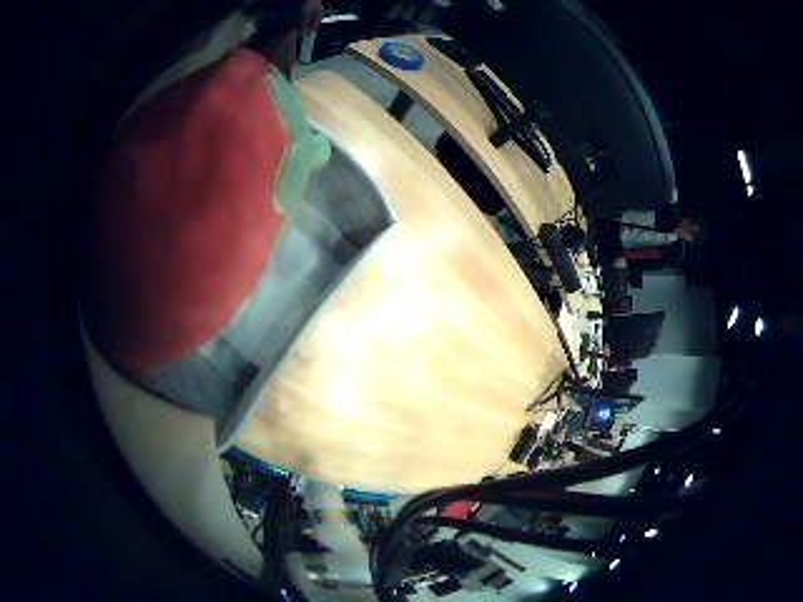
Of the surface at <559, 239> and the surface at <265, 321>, the surface at <265, 321> is lower.
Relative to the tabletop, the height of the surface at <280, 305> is 1.8 inches.
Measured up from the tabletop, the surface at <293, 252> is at 1.9 inches.
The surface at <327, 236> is 2.0 inches above the tabletop.
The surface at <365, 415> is 0.0 inches above the tabletop.
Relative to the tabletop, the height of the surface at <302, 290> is 1.9 inches.
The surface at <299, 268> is 1.8 inches above the tabletop.
